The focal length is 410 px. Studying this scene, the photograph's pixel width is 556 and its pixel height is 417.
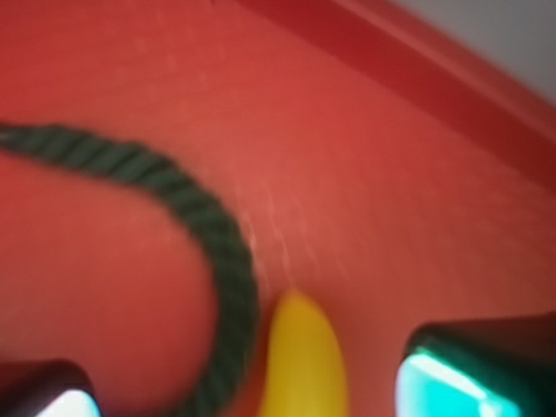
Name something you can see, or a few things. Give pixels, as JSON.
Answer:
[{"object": "rope", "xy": [230, 296]}]

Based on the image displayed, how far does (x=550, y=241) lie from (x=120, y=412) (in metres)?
0.131

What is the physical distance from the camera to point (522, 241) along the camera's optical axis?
12.1cm

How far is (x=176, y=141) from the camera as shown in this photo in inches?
4.47

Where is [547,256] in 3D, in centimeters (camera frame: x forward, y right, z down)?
(12.1, 8.0, 1.4)

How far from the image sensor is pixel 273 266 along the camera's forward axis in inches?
4.36

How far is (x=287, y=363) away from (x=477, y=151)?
0.081 m

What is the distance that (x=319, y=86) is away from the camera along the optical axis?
11.9 centimetres

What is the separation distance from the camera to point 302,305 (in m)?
0.104

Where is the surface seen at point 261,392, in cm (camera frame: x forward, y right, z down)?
(10.3, -0.4, 4.7)

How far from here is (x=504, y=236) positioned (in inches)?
4.73

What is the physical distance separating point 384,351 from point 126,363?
7.0cm

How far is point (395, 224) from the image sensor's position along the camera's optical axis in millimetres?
117

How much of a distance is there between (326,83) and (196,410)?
96 millimetres

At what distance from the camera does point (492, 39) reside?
0.120 meters
